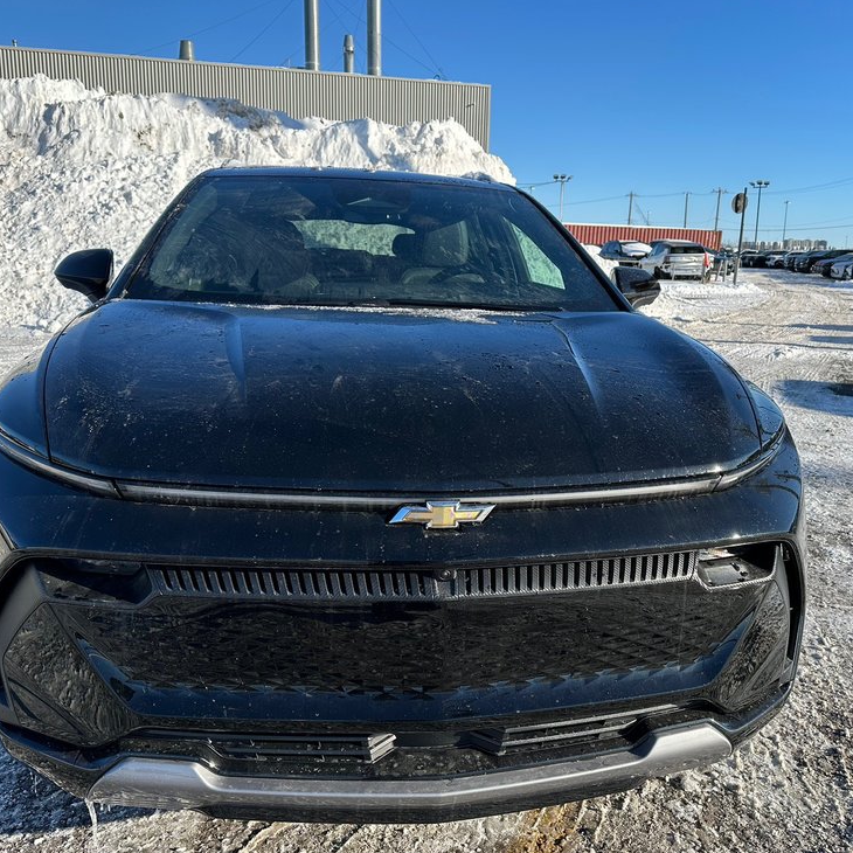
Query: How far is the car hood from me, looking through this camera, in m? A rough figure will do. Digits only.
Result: 2.1
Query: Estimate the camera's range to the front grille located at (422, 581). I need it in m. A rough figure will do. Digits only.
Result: 1.8
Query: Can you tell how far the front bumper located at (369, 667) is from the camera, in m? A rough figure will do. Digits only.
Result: 1.9
